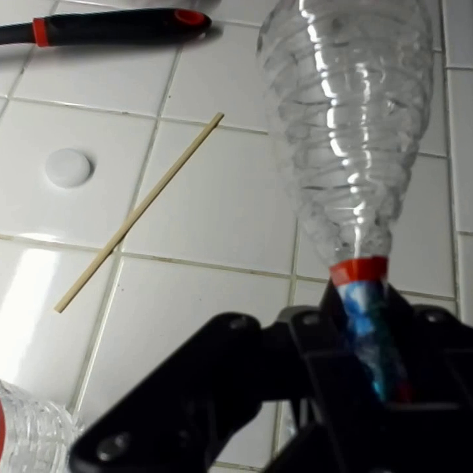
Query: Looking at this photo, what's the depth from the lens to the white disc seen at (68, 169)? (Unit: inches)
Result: Approximately 13.5 in.
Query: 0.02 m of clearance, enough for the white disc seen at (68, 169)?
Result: No.
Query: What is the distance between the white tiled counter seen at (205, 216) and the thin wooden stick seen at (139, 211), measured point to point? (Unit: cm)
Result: Just about 4.5 cm.
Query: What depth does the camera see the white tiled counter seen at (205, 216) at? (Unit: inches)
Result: I'd estimate 13.0 in.
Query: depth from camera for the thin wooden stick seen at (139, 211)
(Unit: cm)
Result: Estimated at 32.9 cm.
